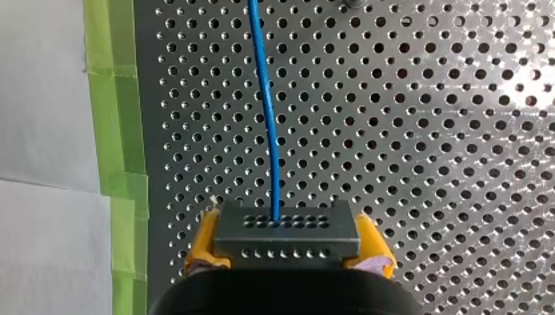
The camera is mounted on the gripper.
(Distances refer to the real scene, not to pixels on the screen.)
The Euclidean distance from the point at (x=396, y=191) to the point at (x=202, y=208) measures 18.4 centimetres.
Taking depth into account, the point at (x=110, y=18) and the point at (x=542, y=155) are 38.9 centimetres apart.
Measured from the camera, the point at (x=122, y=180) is 40.1 centimetres away.
